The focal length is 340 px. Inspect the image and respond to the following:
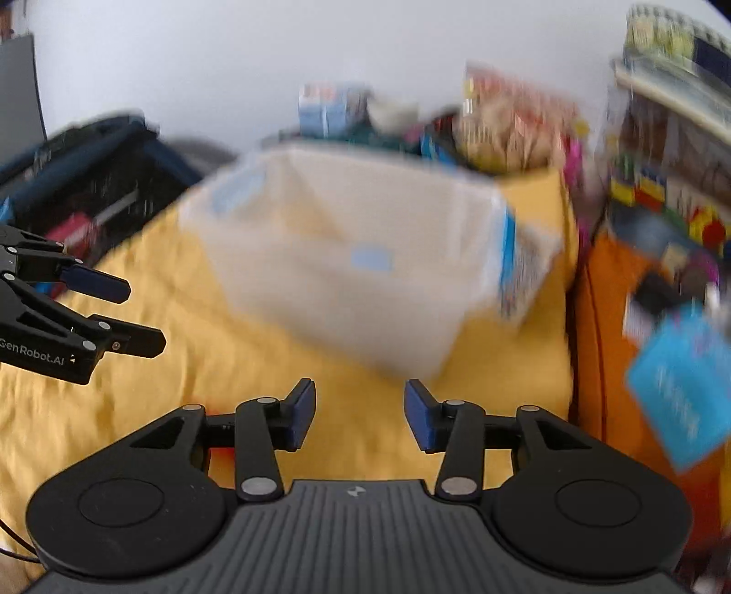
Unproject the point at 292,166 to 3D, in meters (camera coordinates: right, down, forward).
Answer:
(-0.085, -0.169, 0.375)

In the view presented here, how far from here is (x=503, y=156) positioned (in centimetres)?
47.1

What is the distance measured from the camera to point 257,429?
3.07 inches

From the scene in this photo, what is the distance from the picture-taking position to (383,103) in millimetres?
586

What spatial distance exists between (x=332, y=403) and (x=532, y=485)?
24.3cm

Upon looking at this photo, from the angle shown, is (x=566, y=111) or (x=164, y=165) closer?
(x=566, y=111)

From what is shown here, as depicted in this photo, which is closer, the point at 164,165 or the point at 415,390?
the point at 415,390

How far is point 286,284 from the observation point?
277mm

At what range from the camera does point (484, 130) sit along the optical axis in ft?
1.536

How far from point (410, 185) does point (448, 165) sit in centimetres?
21.8

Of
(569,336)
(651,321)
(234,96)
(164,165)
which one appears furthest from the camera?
(234,96)

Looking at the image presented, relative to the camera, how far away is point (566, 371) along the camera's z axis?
30.3 centimetres

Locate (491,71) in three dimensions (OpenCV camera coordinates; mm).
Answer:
(252, -468, 516)

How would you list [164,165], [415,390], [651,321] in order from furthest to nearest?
[164,165] > [651,321] > [415,390]

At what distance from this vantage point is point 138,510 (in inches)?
1.66

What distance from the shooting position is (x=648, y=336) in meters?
0.236

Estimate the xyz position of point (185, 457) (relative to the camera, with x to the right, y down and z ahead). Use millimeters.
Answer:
(-38, 32, 61)

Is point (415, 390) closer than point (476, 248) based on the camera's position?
Yes

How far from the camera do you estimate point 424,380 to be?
0.304 m

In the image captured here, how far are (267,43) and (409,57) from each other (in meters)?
0.374

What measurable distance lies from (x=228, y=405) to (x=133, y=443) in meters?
0.233

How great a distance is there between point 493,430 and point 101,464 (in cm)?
9.8

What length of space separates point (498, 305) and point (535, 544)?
0.356 meters
